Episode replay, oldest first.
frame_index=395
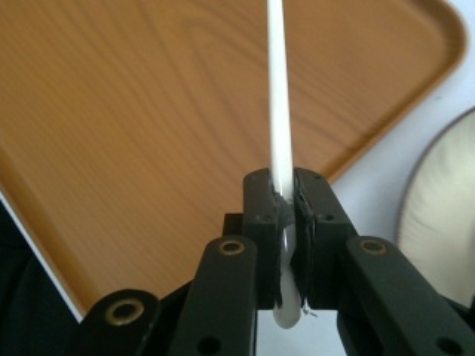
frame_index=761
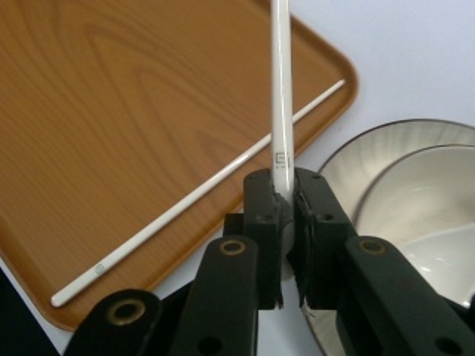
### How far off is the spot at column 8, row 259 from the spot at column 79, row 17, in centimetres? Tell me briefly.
My estimate is 19.7 cm.

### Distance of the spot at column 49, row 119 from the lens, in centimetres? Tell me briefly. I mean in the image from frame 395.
Roughly 20.0 cm from the viewpoint.

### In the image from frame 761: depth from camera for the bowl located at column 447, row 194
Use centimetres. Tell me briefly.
The camera is 18.1 cm from the bowl located at column 447, row 194.

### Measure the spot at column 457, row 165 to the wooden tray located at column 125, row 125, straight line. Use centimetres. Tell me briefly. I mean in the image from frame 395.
roughly 18.6 cm

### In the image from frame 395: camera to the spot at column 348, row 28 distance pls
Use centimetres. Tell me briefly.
Approximately 19.9 cm.

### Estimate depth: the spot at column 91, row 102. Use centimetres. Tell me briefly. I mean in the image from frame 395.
The depth is 20.1 cm.

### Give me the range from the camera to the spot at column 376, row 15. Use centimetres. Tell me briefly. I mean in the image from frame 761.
Depth: 27.6 cm.

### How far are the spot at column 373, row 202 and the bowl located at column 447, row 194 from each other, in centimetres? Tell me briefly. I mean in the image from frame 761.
roughly 4.1 cm

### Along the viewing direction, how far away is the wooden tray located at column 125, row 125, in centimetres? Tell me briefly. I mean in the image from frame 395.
Roughly 19.4 cm.

